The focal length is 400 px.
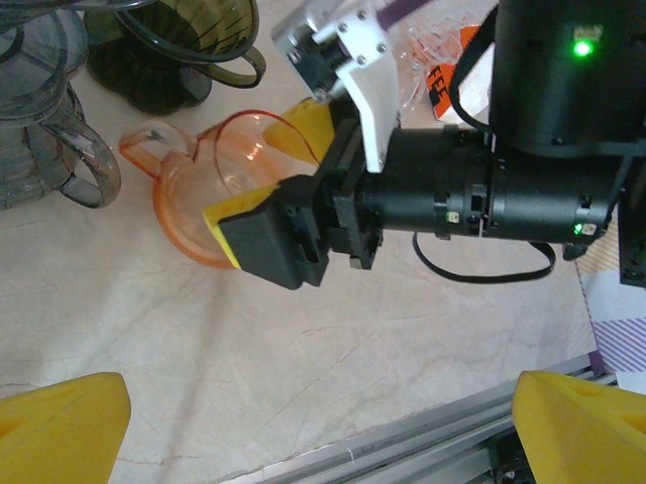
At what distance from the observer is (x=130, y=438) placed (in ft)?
0.784

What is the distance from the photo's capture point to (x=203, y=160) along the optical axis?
0.816ft

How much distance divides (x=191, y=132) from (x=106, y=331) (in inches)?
6.37

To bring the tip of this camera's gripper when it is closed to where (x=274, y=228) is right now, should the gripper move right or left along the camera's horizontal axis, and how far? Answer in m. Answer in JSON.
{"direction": "left", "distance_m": 0.021}

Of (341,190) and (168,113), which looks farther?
(168,113)

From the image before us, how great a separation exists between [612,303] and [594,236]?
670 mm

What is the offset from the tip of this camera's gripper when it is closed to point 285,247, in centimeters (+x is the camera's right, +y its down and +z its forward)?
(-1.6, -3.3, 10.1)

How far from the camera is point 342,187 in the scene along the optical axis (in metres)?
0.182

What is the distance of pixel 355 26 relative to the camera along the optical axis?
0.156 m

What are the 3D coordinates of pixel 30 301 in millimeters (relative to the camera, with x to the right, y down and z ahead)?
(-165, 34, 226)

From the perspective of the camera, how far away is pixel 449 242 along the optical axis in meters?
0.487

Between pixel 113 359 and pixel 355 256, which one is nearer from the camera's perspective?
pixel 355 256

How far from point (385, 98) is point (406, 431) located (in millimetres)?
315

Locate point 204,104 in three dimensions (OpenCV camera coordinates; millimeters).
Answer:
(-93, -115, 327)

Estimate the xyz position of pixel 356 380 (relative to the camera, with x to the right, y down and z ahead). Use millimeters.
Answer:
(35, 122, 351)

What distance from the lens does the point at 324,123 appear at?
10.34 inches

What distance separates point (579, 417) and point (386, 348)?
319 millimetres

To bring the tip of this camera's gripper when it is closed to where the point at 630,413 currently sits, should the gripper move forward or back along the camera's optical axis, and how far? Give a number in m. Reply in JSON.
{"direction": "back", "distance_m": 0.024}

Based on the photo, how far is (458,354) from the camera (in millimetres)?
445

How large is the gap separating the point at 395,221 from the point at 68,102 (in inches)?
7.35

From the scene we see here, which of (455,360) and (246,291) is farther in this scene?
(455,360)

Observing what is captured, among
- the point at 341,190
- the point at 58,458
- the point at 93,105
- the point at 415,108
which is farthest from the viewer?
the point at 415,108

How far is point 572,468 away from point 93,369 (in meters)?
0.247

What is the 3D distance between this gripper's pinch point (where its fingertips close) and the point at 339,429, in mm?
265

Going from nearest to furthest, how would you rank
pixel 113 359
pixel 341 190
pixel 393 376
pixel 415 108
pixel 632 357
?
pixel 341 190 → pixel 113 359 → pixel 393 376 → pixel 415 108 → pixel 632 357

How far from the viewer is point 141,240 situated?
27.2cm

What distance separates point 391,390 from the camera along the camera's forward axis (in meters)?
0.372
